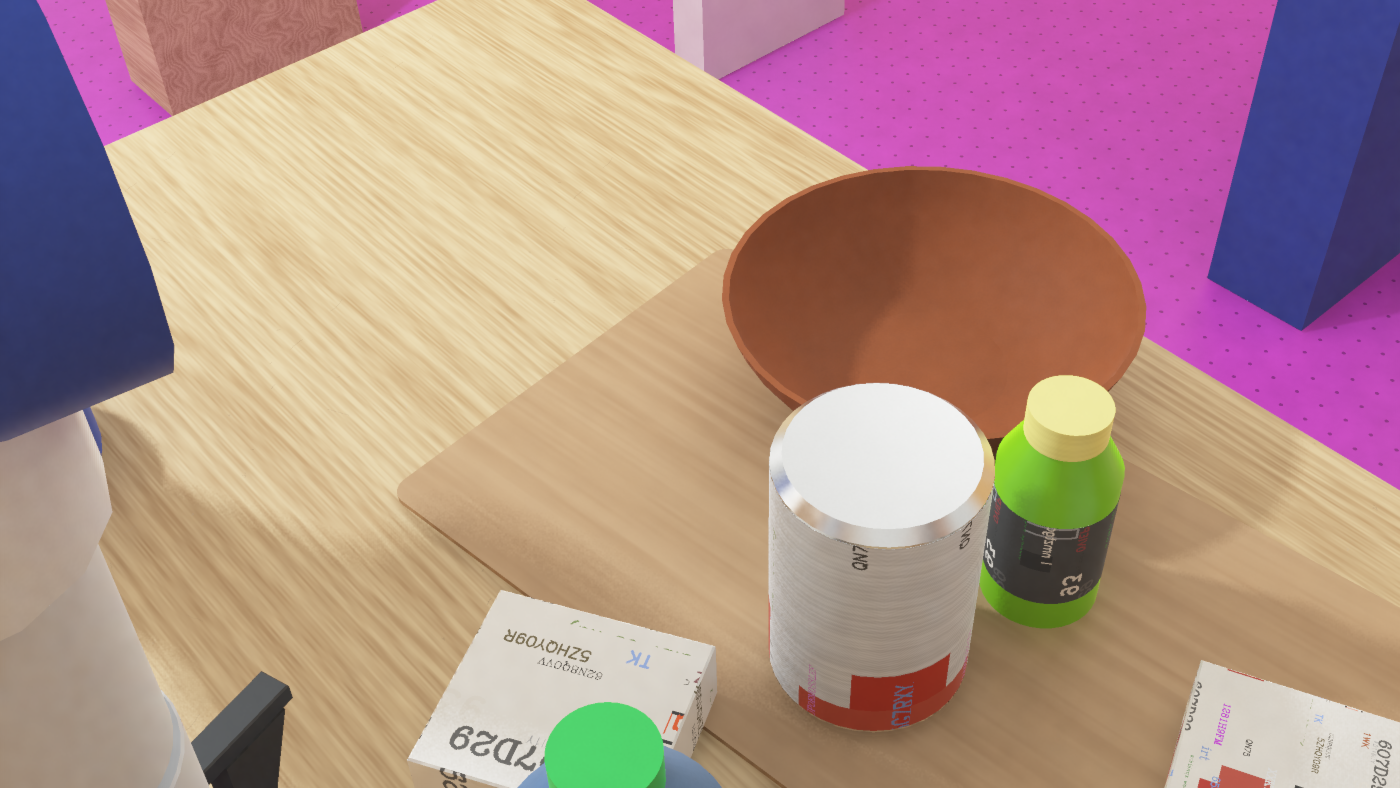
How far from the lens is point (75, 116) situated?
0.224m

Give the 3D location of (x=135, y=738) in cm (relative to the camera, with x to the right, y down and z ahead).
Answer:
(-11.6, 7.1, 32.4)

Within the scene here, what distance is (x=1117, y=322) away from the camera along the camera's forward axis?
674 mm

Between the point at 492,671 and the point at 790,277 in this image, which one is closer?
the point at 492,671

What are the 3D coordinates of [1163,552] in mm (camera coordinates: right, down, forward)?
(184, 63, 628)

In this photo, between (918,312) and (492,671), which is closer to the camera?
(492,671)

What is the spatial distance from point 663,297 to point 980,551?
26.4 centimetres

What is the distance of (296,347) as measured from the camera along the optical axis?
0.733 meters

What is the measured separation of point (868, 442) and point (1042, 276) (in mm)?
229

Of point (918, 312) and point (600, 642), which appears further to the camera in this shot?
point (918, 312)

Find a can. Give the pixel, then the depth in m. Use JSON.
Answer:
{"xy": [875, 553], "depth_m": 0.498}

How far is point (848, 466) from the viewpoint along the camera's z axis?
516 millimetres

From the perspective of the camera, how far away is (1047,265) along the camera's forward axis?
2.352 ft

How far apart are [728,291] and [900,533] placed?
205mm

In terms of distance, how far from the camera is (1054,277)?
2.342 ft

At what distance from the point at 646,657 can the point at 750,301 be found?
19.3cm

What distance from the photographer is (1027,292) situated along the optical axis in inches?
28.34

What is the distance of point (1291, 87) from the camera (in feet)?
6.296
